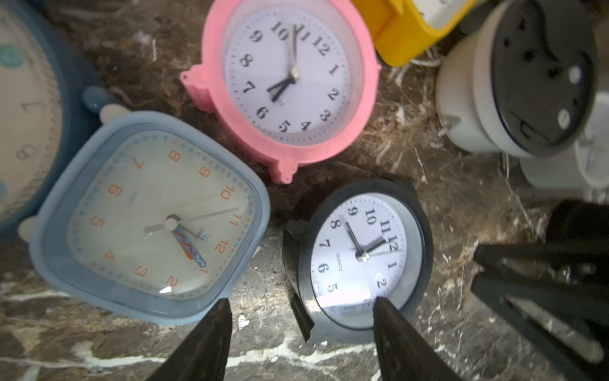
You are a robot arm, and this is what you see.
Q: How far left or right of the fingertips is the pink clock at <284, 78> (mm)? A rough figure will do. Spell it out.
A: Eleven millimetres left.
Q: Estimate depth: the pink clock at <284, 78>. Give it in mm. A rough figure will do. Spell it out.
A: One hundred thirty-four millimetres.
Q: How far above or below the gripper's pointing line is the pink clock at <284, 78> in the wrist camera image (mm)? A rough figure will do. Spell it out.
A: Eighty-six millimetres up.
